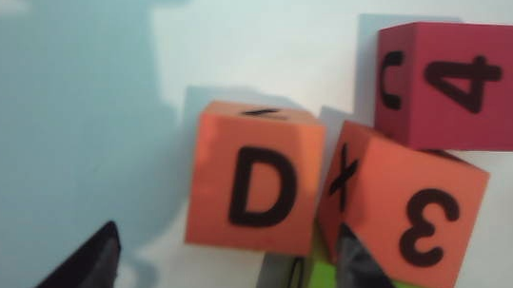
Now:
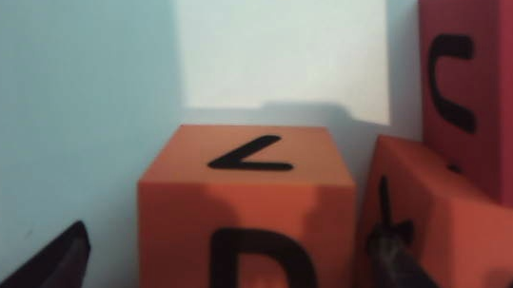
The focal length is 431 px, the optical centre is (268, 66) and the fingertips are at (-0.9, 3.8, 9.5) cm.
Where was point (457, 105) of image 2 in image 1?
[392, 95]
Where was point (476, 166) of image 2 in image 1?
[398, 129]
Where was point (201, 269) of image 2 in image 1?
[230, 170]
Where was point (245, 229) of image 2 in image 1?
[258, 148]
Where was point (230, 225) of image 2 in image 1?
[250, 144]
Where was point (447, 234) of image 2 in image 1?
[375, 161]
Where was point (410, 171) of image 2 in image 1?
[359, 131]
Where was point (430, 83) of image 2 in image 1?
[380, 85]
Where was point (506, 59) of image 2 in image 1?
[417, 62]
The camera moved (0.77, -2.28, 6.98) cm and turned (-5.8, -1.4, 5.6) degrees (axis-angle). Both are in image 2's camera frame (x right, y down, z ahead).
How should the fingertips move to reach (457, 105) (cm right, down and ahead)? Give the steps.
Match in image 1: (392, 95)
Lens distortion: small
Corrected for the turn = (392, 95) rotated by (5.8, 1.4, -5.6) degrees = (404, 39)
Shift in y = 39 - 105 = -66 px
Pixels from centre = 39 - 66 = -27 px
Depth = (focal length * move down - pixels from centre * move ahead) / shift = (431 * (-2.28) - (-27) * 6.98) / (-66) = (-982.68 - (-188.46)) / (-66) = -794.22 / (-66) = 12.0 cm
Right of the camera = (x - centre x) * depth / focal length = (457 - 268) * 12.0 / 431 = 5.3 cm
Down from the camera = (y - centre y) * depth / focal length = (105 - 66) * 12.0 / 431 = 1.1 cm
From the fingertips = (right, down, depth) - fingertips = (5.3, 1.1, 12.0) - (-0.9, 3.8, 9.5) = (6.2, -2.7, 2.5) cm
Between the fingers? no
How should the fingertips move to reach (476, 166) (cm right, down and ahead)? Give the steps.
Match in image 1: (398, 129)
Lens distortion: small
Corrected for the turn = (398, 129) rotated by (5.8, 1.4, -5.6) degrees = (412, 72)
Shift in y = 72 - 166 = -94 px
Pixels from centre = 72 - 66 = 6 px
Depth = (focal length * move down - pixels from centre * move ahead) / shift = (431 * (-2.28) - 6 * 6.98) / (-94) = (-982.68 - 41.88) / (-94) = -1024.56 / (-94) = 10.9 cm
Right of the camera = (x - centre x) * depth / focal length = (476 - 268) * 10.9 / 431 = 5.3 cm
Down from the camera = (y - centre y) * depth / focal length = (166 - 66) * 10.9 / 431 = 2.5 cm
From the fingertips = (right, down, depth) - fingertips = (5.3, 2.5, 10.9) - (-0.9, 3.8, 9.5) = (6.2, -1.3, 1.4) cm
Between the fingers? no
